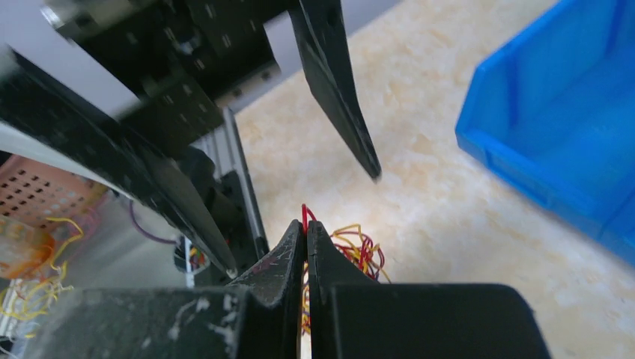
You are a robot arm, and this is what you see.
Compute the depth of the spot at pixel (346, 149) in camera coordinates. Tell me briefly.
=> The depth of the spot at pixel (346, 149) is 0.470 m.
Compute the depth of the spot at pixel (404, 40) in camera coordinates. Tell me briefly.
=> The depth of the spot at pixel (404, 40) is 0.544 m.
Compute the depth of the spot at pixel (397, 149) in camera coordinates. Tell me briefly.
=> The depth of the spot at pixel (397, 149) is 0.428 m.
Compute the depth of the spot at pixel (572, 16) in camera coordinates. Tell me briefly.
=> The depth of the spot at pixel (572, 16) is 0.293 m.
